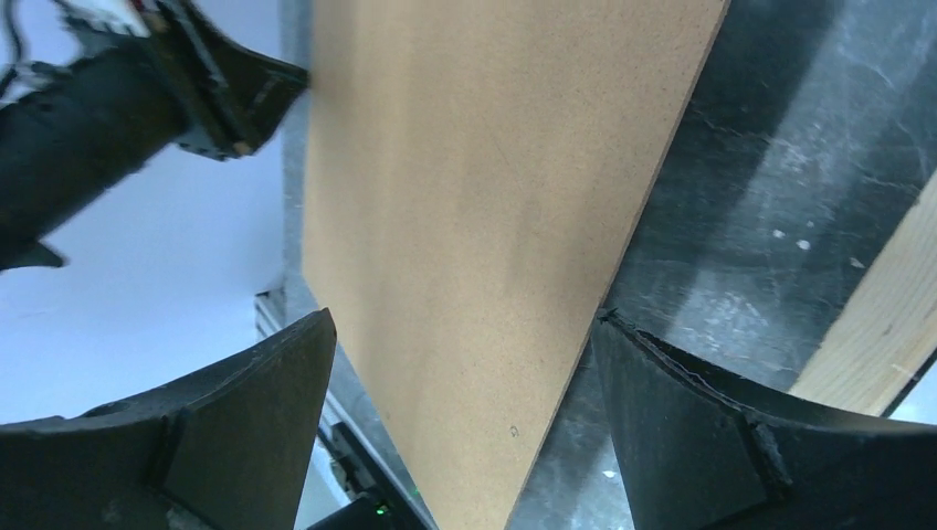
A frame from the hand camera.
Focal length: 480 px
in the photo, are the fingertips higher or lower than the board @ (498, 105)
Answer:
lower
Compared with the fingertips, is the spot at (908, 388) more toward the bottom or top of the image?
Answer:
bottom
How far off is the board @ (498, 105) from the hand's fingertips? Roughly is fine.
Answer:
118 millimeters
